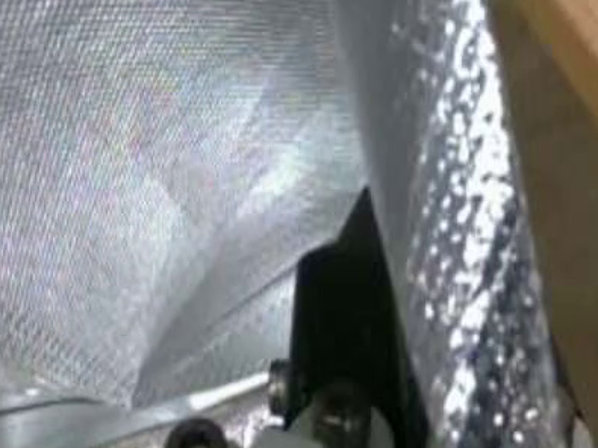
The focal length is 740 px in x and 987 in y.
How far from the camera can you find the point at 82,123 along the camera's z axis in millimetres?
161

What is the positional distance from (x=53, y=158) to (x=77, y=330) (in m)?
0.040

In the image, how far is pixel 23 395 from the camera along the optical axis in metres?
0.196

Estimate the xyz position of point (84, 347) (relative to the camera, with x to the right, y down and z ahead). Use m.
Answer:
(-0.055, 0.024, 0.192)

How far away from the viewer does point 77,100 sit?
0.521 ft

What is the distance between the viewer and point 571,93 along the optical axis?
0.861 feet

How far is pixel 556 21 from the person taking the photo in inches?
10.67

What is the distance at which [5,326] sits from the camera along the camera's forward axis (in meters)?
0.181

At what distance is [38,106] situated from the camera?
0.158 metres

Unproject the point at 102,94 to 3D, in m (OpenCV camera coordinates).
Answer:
(-0.042, -0.021, 0.159)

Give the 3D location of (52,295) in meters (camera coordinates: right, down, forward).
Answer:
(-0.059, 0.013, 0.181)

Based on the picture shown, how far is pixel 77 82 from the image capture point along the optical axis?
0.514ft

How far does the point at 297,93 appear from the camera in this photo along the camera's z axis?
160mm

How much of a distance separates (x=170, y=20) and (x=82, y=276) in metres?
0.057
